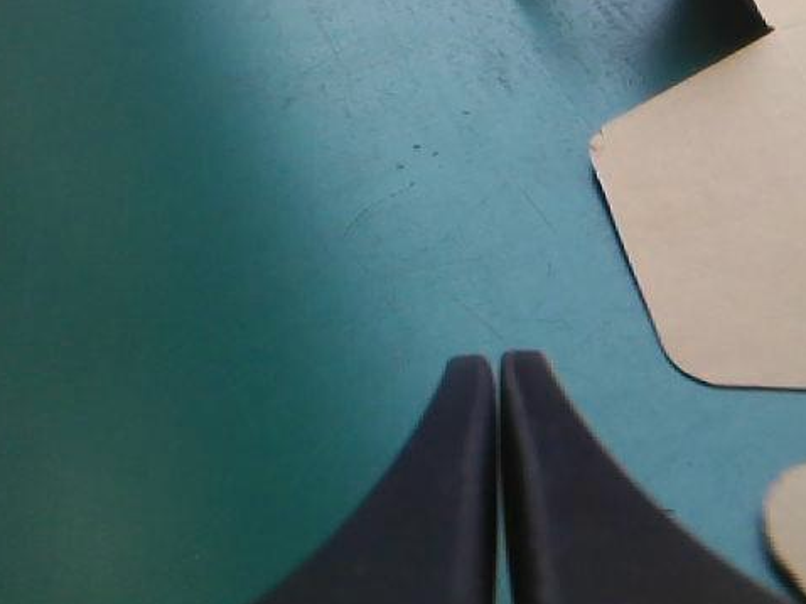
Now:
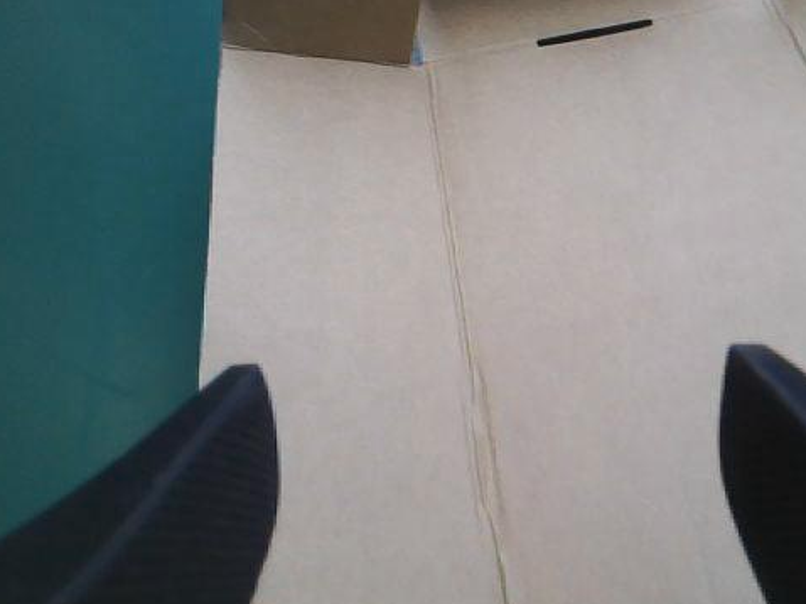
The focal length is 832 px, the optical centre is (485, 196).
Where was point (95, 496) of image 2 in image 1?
on the gripper
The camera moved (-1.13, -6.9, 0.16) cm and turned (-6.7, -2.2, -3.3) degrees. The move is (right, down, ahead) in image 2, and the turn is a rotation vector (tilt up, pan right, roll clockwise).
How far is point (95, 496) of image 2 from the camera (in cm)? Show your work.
In image 1: it moves with the camera, so can't triangulate
Estimated depth ≈ 8.3 cm
